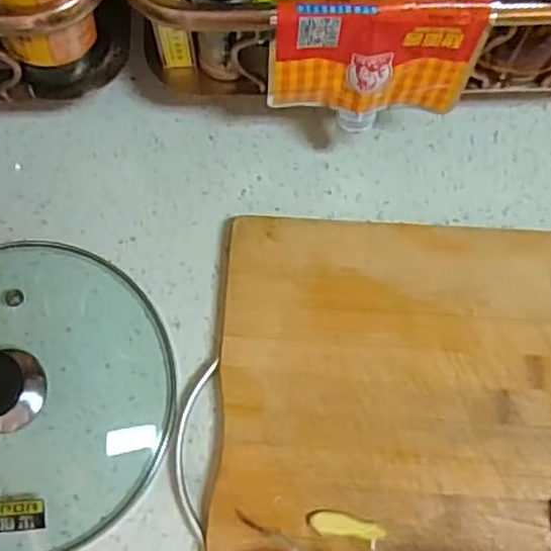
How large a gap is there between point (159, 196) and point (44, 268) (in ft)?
0.308

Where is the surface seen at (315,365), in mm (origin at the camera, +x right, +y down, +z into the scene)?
(25, 57, 458)

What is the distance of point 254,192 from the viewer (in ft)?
1.665

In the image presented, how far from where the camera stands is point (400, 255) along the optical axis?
475 mm

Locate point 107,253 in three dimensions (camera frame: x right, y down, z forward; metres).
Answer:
(-0.117, -0.016, 0.492)

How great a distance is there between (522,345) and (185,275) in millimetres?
225

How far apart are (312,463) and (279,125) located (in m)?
0.239

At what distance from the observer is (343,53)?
16.13 inches

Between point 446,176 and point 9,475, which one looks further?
point 446,176

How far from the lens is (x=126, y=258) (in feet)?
1.616

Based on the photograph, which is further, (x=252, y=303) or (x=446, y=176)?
(x=446, y=176)

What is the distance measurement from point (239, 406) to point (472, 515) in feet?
0.501

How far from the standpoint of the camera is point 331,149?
517 millimetres

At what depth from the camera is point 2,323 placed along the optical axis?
0.482m

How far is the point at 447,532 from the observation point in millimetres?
434

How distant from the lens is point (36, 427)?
1.512 feet

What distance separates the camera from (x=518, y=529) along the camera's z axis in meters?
0.436

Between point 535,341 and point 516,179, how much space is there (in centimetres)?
12.0

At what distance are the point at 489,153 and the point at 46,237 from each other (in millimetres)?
324

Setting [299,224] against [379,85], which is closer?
[379,85]

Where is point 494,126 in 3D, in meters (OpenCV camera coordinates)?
(0.161, -0.110, 0.525)
